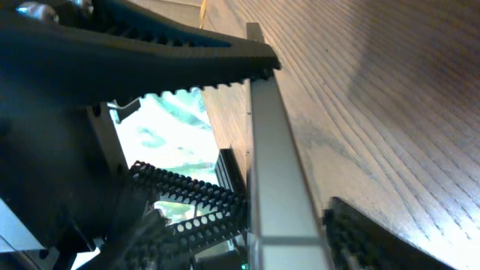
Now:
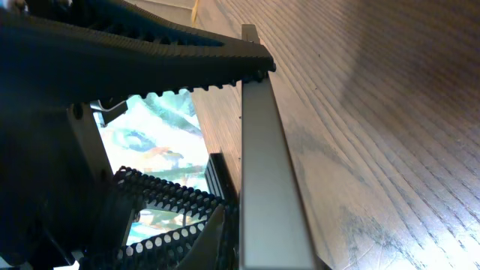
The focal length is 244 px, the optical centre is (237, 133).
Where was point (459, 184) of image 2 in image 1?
[466, 177]
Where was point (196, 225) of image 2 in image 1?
[207, 216]
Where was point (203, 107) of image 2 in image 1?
[213, 104]
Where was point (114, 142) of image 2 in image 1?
[128, 138]
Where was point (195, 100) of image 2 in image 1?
[205, 98]
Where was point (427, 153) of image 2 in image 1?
[434, 146]
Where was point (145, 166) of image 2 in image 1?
[158, 161]
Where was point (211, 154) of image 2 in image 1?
[220, 150]
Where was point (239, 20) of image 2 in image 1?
[247, 16]
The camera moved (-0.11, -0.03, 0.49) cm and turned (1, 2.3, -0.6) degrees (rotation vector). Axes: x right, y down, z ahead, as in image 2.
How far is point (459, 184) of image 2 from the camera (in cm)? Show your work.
Match in image 1: (466, 177)
Lens distortion: small
Corrected for the turn = (466, 177) rotated by (-1, -2.3, 0.6) degrees = (448, 182)
Shift in x = 448 − 459 = -11 px
Pixels from centre = 448 − 237 = 211 px
Depth = (focal length × move right − pixels from centre × move ahead) / shift = (244 × (-0.11) − 211 × 0.49) / (-11) = (-26.84 − 103.39) / (-11) = -130.23 / (-11) = 11.8 cm
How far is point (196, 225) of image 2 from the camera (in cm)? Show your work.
Match in image 1: (207, 216)
Lens distortion: small
Corrected for the turn = (207, 216) rotated by (-1, -2.3, 0.6) degrees = (196, 221)
Shift in y = 221 − 225 = -4 px, too small to triangulate
Depth by eye ≈ 11.6 cm
